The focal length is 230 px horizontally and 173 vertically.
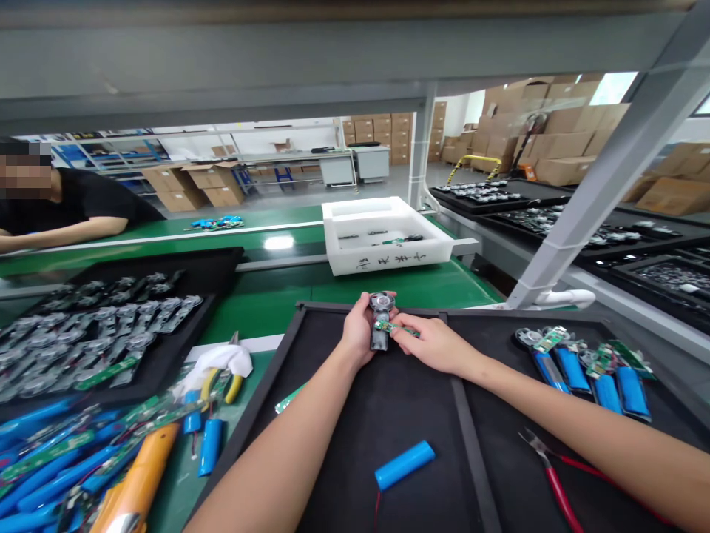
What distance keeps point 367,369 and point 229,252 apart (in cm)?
61.9

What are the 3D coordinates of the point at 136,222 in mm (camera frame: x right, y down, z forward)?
(-1123, -301, 1258)

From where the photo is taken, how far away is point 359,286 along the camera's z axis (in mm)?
613

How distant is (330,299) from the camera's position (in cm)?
56.4

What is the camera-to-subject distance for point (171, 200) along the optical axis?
12.159 ft

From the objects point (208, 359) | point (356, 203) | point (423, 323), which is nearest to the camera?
point (423, 323)

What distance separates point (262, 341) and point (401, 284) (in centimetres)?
36.1

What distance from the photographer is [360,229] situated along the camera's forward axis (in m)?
0.789

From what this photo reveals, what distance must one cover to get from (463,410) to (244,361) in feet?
1.138

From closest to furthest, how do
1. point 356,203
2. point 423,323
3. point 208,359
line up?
point 423,323 < point 208,359 < point 356,203

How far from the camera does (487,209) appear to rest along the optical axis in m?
0.891

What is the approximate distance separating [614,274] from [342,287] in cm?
63.7

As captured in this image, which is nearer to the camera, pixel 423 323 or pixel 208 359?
pixel 423 323

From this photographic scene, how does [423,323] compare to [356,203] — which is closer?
[423,323]

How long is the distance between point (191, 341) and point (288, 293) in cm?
22.5

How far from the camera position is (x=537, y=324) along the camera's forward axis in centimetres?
38.4

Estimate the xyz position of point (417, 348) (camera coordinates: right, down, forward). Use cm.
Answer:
(8.3, 14.3, 29.8)

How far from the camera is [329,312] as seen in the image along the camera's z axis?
1.496ft

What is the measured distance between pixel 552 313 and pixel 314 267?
590 millimetres

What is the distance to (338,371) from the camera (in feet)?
1.001

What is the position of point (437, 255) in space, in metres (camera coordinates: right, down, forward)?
(0.222, -0.038, 0.605)

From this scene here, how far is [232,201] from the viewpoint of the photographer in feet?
12.218
